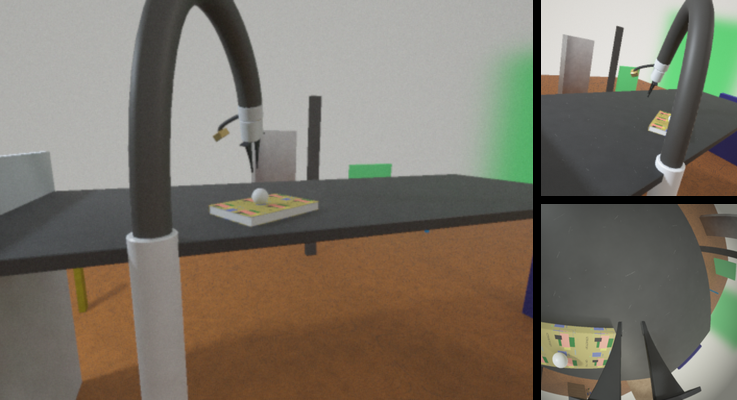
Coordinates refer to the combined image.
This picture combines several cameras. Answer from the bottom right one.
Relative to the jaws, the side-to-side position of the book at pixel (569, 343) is 145mm to the left.
